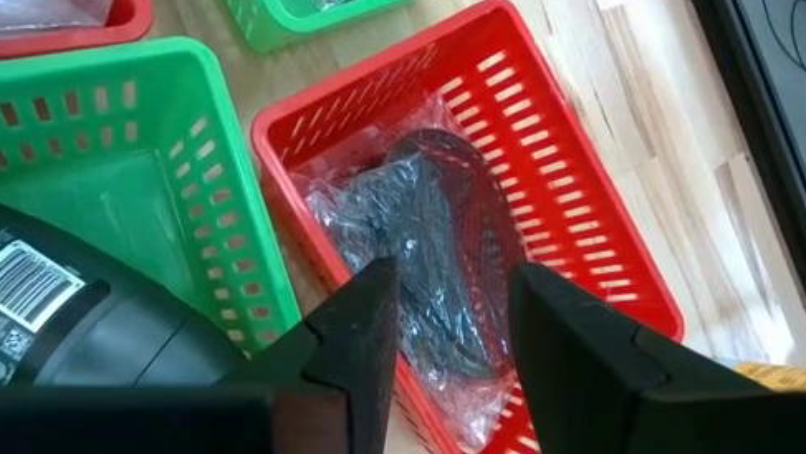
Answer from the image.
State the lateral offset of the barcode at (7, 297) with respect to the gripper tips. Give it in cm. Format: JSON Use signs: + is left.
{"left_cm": 10.7}
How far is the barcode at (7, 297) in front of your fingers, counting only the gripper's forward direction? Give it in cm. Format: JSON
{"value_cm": 1.6}
